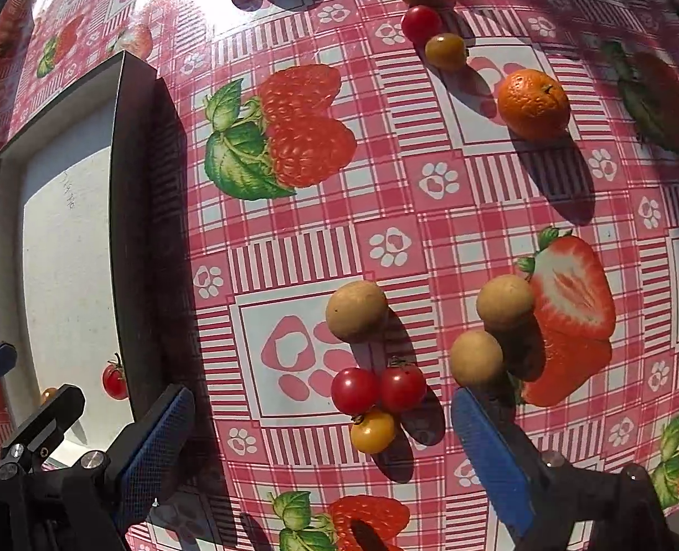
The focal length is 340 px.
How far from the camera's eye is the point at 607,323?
135 millimetres

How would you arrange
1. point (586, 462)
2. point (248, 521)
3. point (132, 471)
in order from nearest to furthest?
point (132, 471) → point (586, 462) → point (248, 521)

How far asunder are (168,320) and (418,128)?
0.17 metres

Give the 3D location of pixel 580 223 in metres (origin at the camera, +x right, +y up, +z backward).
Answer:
(0.121, 0.028, -0.139)

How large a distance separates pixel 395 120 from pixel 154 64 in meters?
0.18

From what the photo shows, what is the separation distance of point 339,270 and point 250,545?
192mm

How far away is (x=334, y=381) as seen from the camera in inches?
5.93

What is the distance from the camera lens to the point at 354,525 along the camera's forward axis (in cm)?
15.9

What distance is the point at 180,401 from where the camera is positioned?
0.318 feet

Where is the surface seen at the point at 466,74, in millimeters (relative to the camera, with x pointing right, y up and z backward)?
(67, 106, -148)

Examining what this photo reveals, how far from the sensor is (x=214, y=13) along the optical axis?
178 millimetres

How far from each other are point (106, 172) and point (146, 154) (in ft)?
0.14

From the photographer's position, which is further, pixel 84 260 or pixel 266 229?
pixel 84 260

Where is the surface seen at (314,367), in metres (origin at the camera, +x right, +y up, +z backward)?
(-0.012, -0.045, -0.164)

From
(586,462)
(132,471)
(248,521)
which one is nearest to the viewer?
(132,471)

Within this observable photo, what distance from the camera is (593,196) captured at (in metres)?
0.14

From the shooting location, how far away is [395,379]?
140 millimetres

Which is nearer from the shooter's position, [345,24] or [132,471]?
[132,471]

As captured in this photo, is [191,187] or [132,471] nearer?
[132,471]

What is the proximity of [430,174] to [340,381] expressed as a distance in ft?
0.34

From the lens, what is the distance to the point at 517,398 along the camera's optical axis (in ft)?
0.47

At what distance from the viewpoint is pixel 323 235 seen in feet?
0.54

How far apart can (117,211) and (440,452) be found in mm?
211
